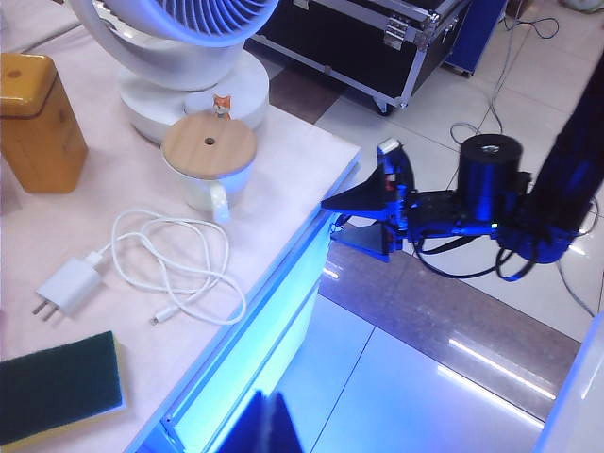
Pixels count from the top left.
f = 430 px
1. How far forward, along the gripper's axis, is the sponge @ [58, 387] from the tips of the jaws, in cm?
18.5
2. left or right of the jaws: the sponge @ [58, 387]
left
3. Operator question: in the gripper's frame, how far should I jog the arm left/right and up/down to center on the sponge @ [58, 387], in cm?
left: 20.5, then down: 21.4
